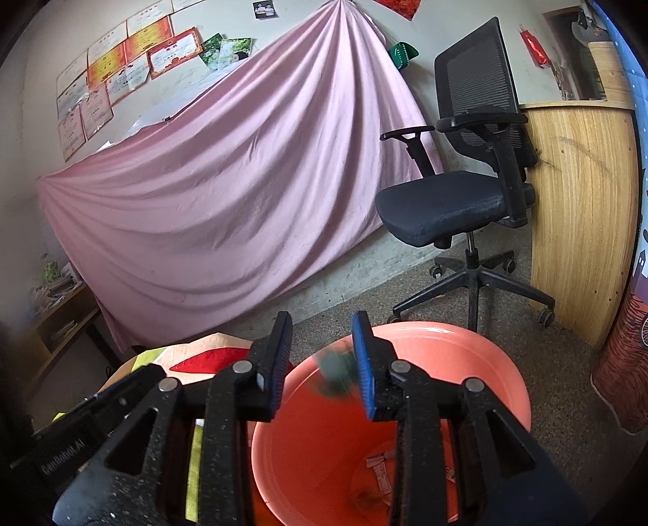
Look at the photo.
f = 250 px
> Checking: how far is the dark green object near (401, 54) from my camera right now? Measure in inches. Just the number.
32.2
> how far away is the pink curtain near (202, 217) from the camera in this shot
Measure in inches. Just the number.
37.6
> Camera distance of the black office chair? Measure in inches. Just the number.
13.6
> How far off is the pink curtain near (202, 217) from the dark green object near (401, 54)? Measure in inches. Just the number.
46.2
